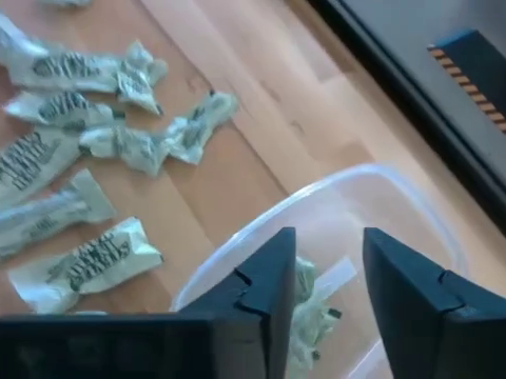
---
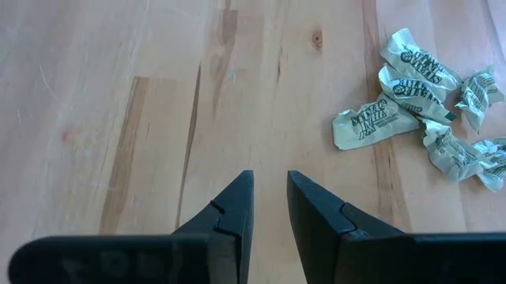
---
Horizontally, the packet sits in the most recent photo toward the right.
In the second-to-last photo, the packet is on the left.
